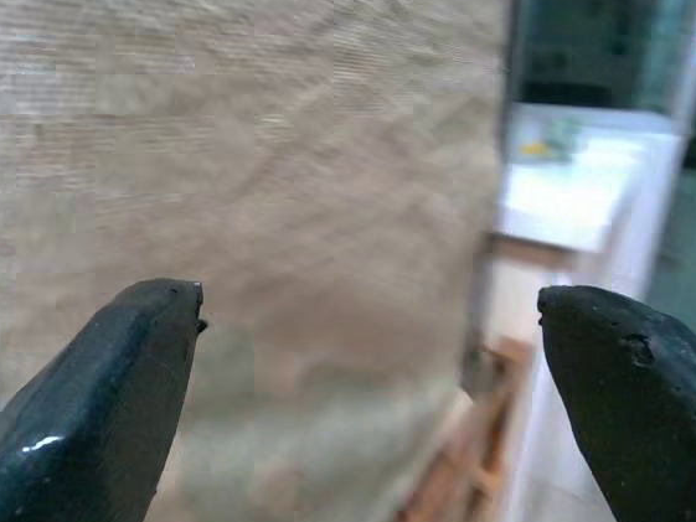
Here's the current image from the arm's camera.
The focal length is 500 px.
What's nearer the camera in this picture, the cloth at x=248, y=141 or the point at x=646, y=118?
The cloth at x=248, y=141.

